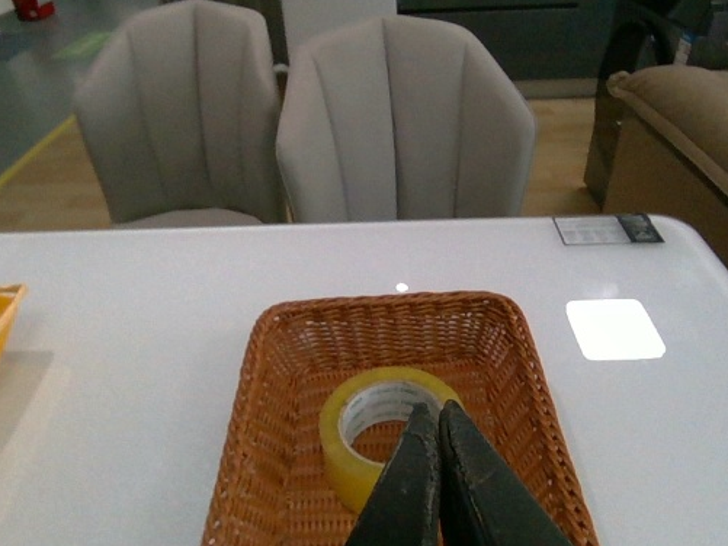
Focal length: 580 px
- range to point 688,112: 1.262 m
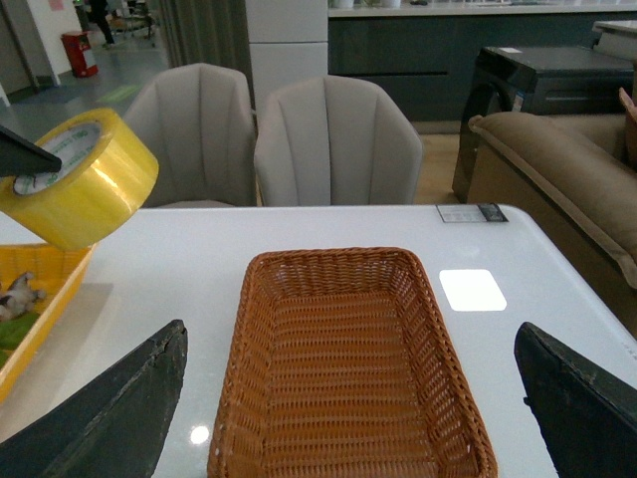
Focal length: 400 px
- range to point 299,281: 0.588 m
